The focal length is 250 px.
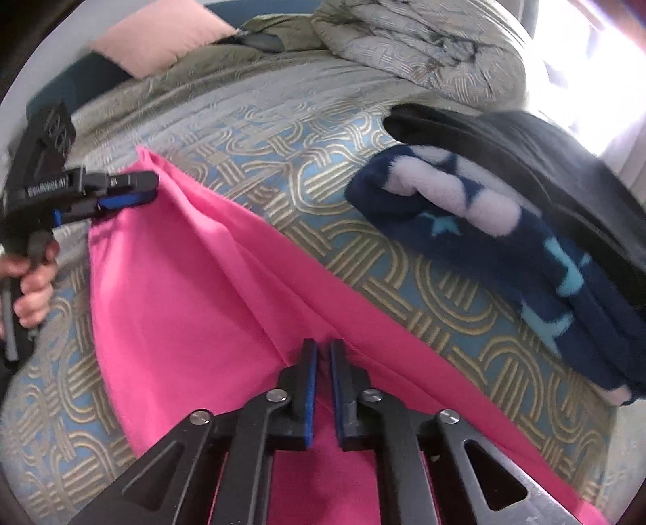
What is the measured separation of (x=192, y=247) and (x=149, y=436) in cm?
12.3

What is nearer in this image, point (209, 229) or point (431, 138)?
point (431, 138)

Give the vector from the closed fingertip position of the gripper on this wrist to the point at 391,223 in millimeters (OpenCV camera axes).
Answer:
(37, -69, 4)

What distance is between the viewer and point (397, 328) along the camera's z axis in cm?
11.5

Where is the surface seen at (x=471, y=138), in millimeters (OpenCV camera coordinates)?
(77, -75, 97)

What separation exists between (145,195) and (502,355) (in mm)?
288

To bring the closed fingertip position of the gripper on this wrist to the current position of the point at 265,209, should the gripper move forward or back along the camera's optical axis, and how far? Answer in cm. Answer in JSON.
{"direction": "forward", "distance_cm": 4.3}

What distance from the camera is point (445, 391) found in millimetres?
99

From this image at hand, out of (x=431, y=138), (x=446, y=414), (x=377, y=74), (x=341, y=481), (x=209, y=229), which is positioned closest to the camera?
(x=446, y=414)

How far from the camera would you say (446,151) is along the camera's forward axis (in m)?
0.104

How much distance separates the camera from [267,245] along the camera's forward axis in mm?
150

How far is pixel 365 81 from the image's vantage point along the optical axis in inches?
13.40

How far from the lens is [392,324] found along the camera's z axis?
11.7 cm

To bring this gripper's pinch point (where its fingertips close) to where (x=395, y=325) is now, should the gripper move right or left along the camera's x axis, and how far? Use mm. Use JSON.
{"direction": "right", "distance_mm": 34}

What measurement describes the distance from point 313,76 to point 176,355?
1.629 ft

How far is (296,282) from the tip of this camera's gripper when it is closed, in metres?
0.040

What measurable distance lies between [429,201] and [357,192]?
41 mm

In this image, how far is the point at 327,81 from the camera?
1.092ft

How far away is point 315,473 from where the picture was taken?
3.51 inches

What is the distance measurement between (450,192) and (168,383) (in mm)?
172

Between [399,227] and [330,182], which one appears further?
[330,182]

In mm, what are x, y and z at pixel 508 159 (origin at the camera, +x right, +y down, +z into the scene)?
(94, -62, 89)

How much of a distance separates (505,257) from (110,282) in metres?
0.246

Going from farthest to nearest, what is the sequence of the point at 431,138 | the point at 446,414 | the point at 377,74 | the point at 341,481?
the point at 377,74 > the point at 431,138 > the point at 341,481 > the point at 446,414

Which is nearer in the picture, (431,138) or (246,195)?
(431,138)

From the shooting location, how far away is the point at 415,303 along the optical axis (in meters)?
0.131

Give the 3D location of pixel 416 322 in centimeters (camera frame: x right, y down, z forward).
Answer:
(5.0, 2.2, 12.6)
